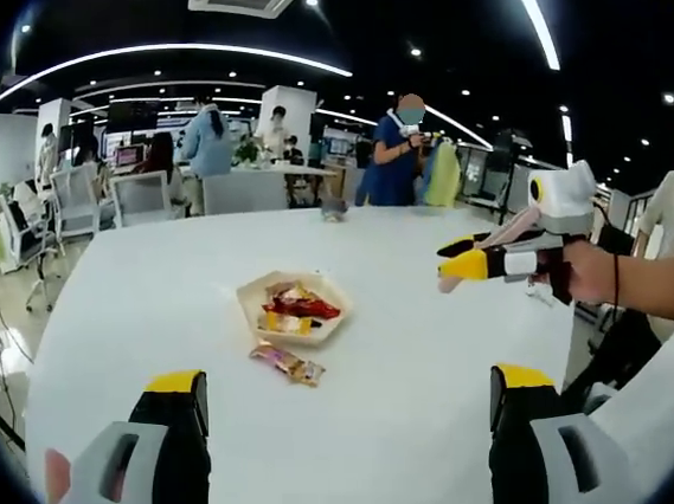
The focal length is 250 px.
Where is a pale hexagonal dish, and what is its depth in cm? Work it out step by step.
Location: (251, 296)
Edge pixels: (240, 306), (351, 310)
Span in the image = √((351 − 240)² + (310 − 306)²) = 111 px
True span ≈ 20.5 cm
Depth = focal length × true span / span in the image = 250 × 20.5 / 111 = 46.2 cm
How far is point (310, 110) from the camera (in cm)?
517.8
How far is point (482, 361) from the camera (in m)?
0.381
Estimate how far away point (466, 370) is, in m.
0.359
